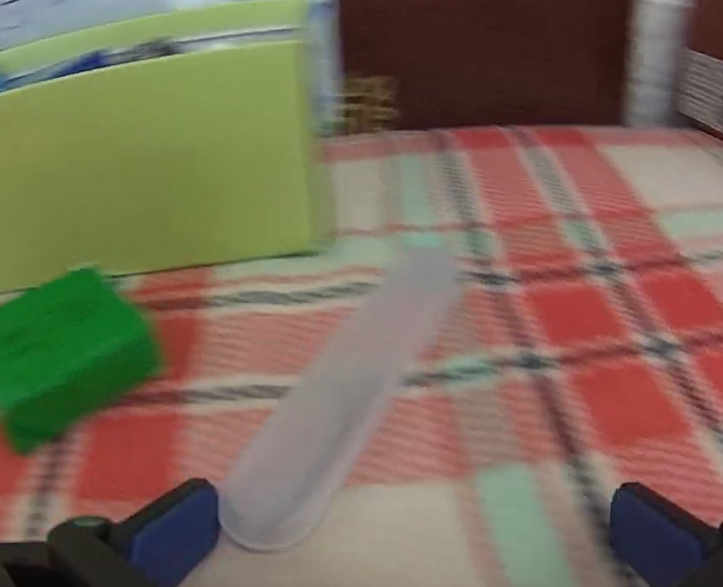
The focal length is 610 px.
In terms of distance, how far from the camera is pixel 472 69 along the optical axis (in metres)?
0.36

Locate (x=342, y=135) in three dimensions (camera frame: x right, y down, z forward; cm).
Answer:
(-1.3, -10.0, 38.3)

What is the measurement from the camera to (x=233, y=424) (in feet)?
0.59

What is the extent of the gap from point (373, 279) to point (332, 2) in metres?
0.20

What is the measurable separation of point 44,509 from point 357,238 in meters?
0.16

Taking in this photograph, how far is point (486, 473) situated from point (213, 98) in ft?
0.49

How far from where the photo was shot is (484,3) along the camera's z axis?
343mm

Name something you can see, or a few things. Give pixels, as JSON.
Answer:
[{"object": "translucent tube", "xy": [354, 388]}]

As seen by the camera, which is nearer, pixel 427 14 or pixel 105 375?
pixel 105 375

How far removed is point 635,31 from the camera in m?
0.35

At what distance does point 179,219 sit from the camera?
22.5cm

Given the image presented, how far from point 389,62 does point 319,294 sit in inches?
7.77

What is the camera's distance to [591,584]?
120mm

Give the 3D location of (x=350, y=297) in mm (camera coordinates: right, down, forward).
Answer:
(-4, 1, 225)

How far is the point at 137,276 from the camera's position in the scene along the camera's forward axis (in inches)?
9.53

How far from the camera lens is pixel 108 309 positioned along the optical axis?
194 millimetres

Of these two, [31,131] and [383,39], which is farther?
[383,39]
